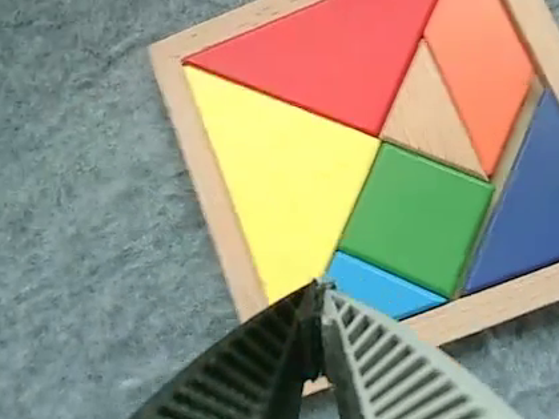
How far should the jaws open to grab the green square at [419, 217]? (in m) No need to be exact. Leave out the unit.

0.04

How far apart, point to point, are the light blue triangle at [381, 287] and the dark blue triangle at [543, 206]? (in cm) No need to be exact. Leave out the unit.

5

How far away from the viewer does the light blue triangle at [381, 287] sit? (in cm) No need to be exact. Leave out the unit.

17

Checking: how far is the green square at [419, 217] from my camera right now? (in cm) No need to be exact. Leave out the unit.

17

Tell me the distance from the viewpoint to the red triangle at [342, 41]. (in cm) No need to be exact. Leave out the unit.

19

